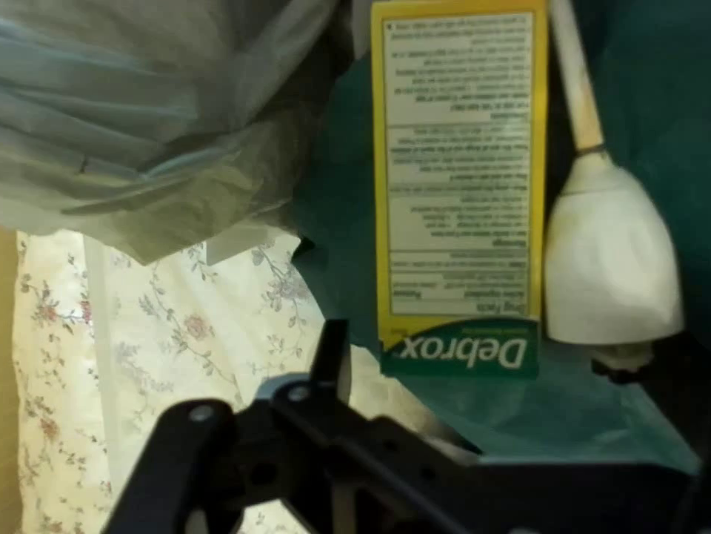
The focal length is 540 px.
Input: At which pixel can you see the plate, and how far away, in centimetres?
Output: No plate in view, so I can't say.
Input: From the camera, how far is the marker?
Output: I can't find the marker in this picture.
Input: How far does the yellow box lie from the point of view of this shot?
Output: 13.9 centimeters
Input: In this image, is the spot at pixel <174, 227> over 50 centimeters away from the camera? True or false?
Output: false
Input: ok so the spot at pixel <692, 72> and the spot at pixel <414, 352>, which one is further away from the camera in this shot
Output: the spot at pixel <414, 352>
